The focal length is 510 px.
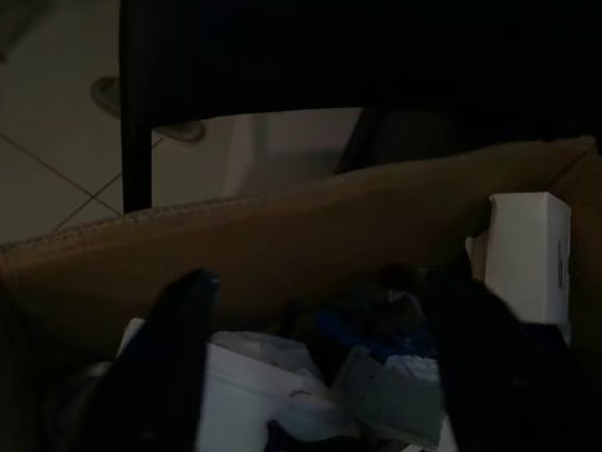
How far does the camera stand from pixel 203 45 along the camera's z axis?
350 millimetres

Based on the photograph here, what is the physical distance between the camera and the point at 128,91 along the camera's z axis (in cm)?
38.2

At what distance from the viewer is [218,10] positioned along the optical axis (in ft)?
1.11

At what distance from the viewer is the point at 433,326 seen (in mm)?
96

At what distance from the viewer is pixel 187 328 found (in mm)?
86

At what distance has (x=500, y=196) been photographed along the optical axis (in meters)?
0.35

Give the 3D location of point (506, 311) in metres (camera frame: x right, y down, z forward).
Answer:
(0.035, 0.015, 0.089)

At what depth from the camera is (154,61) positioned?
354mm

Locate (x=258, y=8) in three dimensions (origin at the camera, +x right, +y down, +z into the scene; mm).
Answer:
(-29, -149, 343)

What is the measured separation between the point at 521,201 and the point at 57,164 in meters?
0.82

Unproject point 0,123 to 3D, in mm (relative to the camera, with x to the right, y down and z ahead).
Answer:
(-566, -192, 933)

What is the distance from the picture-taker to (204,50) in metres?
0.35

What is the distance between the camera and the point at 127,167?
16.84 inches
